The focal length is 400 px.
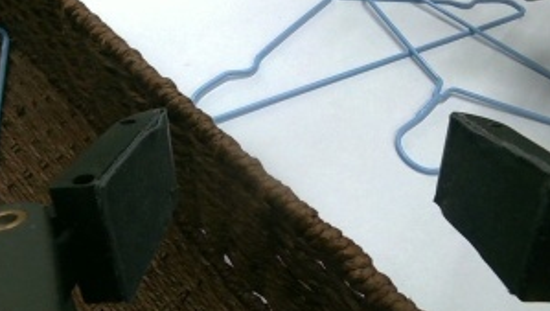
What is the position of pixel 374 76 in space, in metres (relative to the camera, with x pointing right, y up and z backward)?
(0.089, 0.071, -0.359)

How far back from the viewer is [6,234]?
69mm

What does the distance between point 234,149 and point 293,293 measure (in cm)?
7.2

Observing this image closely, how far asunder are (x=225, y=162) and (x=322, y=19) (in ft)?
0.960

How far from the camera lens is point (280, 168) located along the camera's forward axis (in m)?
0.289

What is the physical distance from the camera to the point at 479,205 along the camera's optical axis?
0.095 m

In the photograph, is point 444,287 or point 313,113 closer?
point 444,287

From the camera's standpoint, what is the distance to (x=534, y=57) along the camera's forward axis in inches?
15.82

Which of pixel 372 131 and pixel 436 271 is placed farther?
pixel 372 131

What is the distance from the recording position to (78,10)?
0.181 meters

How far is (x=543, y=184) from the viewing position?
0.246 feet

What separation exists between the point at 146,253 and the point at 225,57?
280mm

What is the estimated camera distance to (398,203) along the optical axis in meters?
0.283

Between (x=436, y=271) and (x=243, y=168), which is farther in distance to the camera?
(x=436, y=271)

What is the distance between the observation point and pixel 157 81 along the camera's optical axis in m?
0.160

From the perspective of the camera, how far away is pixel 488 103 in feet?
1.168

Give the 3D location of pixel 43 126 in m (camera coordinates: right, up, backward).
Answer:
(-0.160, 0.020, -0.280)

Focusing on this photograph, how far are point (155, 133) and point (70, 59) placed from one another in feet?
0.545

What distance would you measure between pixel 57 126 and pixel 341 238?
0.236 m

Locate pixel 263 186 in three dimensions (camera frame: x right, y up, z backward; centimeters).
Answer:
(-0.4, -1.1, -13.9)

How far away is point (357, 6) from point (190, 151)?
0.316 meters

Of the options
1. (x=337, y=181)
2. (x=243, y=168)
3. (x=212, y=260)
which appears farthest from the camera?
(x=337, y=181)

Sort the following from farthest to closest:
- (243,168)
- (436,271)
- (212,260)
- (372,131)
(372,131) → (436,271) → (212,260) → (243,168)
